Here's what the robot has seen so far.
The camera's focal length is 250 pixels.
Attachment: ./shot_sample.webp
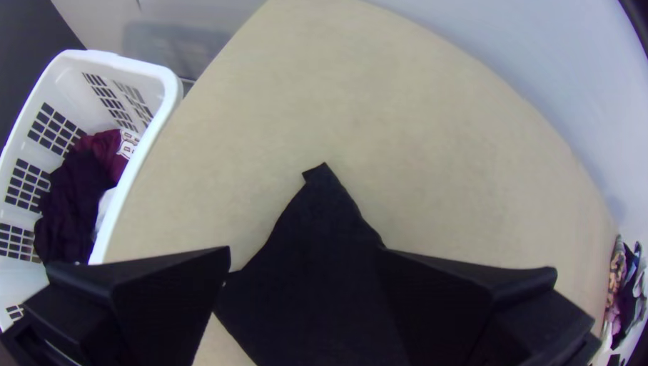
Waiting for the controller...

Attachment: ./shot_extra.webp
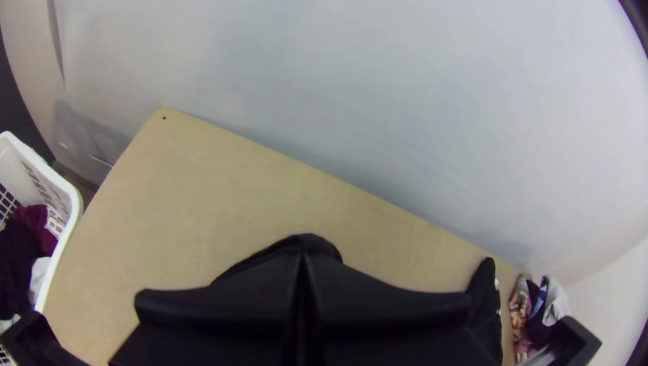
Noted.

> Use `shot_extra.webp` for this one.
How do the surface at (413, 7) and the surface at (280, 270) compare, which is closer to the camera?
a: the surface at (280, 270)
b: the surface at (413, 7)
a
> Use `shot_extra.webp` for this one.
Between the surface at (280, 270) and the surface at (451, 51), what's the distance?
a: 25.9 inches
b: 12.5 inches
b
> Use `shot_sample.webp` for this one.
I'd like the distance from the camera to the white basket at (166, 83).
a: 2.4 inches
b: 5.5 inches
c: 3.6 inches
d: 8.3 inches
d
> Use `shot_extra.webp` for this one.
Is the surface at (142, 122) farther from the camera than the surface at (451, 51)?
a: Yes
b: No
a
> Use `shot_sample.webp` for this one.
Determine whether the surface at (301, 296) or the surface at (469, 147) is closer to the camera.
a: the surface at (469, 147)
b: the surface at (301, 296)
b
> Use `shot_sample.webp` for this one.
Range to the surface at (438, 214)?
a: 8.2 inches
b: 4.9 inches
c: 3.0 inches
a
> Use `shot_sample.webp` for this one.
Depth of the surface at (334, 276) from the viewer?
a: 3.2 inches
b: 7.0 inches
b
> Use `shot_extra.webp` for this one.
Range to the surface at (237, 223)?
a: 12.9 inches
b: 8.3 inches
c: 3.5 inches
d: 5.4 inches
a
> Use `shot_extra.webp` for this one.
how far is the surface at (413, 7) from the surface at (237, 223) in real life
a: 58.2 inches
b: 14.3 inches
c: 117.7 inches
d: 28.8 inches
b
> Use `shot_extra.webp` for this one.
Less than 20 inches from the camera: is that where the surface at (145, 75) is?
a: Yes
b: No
a
